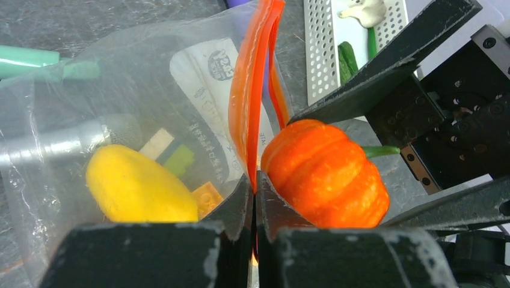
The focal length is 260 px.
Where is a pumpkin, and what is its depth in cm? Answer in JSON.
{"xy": [323, 174], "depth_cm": 12.9}
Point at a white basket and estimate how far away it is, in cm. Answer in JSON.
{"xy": [323, 73], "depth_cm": 40.9}
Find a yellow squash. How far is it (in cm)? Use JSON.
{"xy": [141, 194], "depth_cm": 22.5}
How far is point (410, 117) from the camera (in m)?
0.18
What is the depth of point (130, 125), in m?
0.29
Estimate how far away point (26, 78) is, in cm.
25.7
